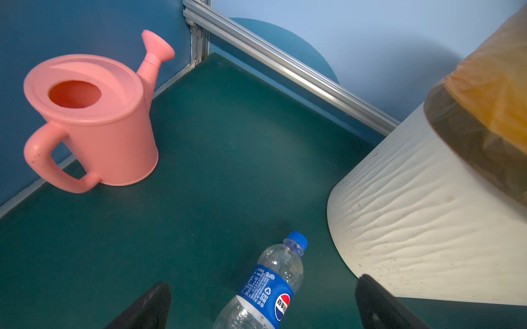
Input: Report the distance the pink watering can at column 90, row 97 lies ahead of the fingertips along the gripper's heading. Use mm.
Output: Still 155 millimeters.
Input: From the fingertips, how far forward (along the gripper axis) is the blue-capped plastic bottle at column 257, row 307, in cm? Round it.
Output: 6 centimeters forward.
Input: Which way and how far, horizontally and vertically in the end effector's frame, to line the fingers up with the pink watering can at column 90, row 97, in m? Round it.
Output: To center the pink watering can at column 90, row 97 on the tool axis, the gripper moves 0.18 meters left and 0.07 meters up.
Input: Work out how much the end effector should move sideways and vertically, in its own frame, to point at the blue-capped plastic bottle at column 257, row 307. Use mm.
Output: In the gripper's frame, pointing the fingers straight at the blue-capped plastic bottle at column 257, row 307 calls for a shift of 1 millimeter left and 111 millimeters down.
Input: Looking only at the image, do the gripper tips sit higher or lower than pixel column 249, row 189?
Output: In the image, the gripper tips appear lower than pixel column 249, row 189.
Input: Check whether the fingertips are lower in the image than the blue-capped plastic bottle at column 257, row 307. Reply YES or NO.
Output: NO.
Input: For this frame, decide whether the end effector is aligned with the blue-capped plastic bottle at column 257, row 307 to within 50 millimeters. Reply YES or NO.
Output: NO
